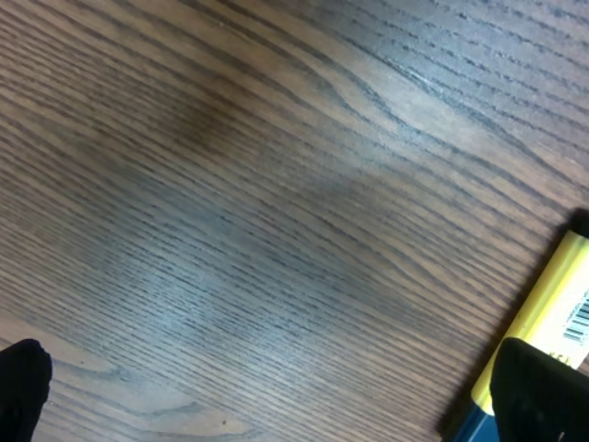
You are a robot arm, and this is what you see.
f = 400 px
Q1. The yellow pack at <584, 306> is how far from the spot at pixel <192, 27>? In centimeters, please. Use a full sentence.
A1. The 3D distance between the spot at pixel <192, 27> and the yellow pack at <584, 306> comes to 16.2 cm.

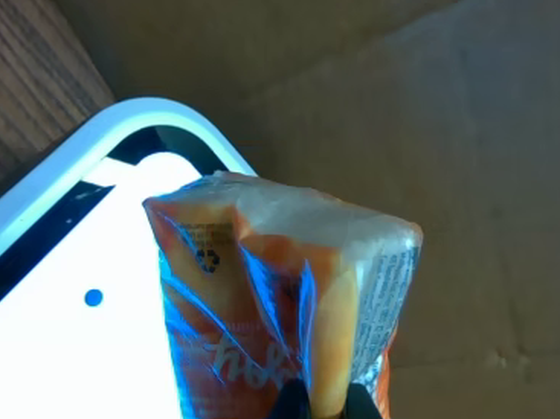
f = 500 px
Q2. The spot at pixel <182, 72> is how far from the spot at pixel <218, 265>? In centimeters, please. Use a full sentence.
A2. The 3D distance between the spot at pixel <218, 265> and the spot at pixel <182, 72> comes to 13.5 cm.

